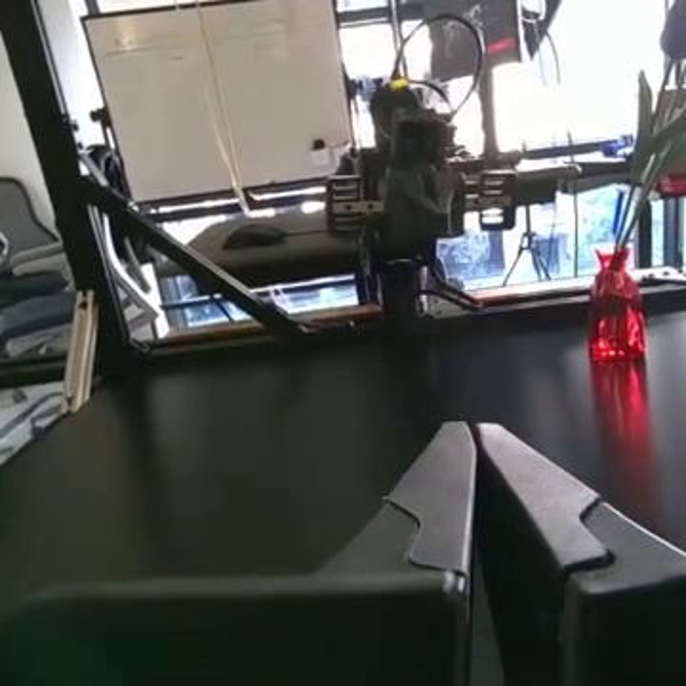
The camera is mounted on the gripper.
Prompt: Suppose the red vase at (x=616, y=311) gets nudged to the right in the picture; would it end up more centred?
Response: no

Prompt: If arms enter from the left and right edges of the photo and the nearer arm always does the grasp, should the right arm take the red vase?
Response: yes

